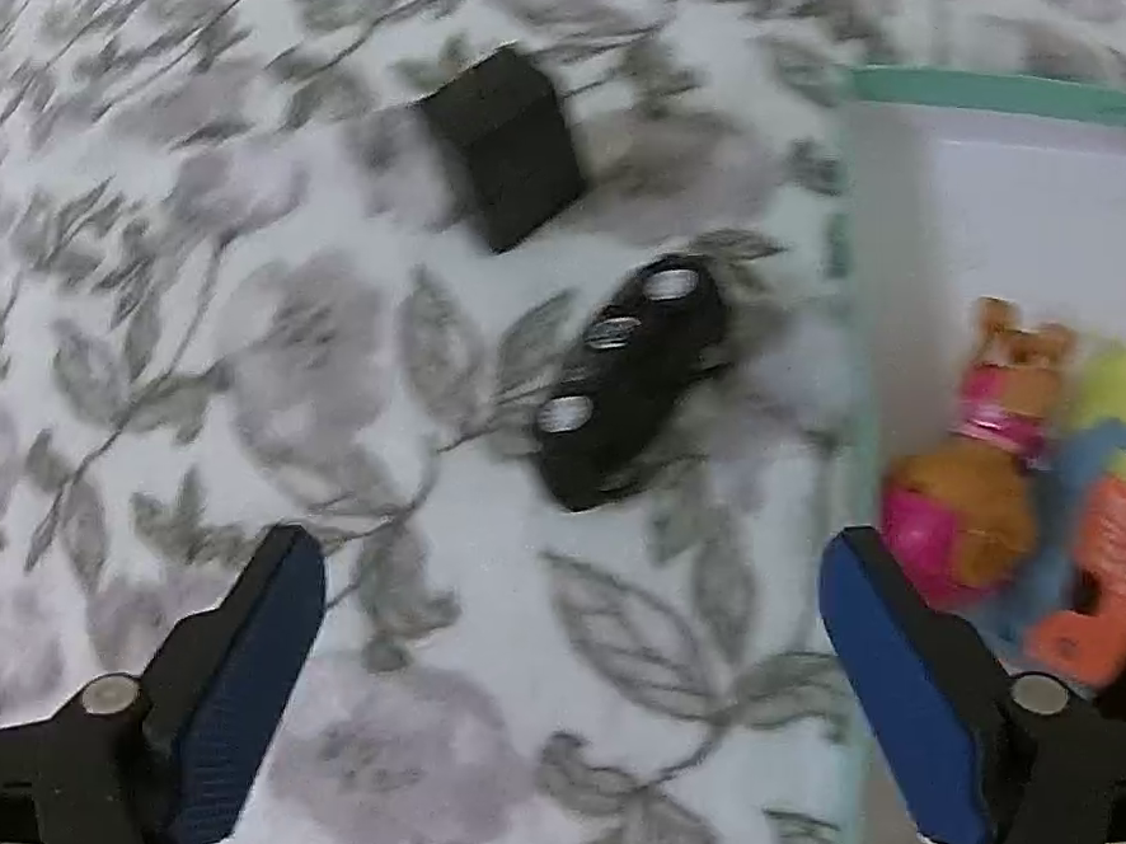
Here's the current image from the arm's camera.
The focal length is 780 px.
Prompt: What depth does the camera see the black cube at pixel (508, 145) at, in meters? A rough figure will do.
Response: Roughly 0.22 m.

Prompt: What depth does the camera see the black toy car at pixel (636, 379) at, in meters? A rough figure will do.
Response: Roughly 0.20 m.

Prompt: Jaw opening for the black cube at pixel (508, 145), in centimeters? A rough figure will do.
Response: Just about 4 cm.

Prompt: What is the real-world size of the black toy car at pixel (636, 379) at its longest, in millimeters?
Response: I make the black toy car at pixel (636, 379) about 74 mm.

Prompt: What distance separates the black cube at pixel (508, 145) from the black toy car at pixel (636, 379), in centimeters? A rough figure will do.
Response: Roughly 8 cm.

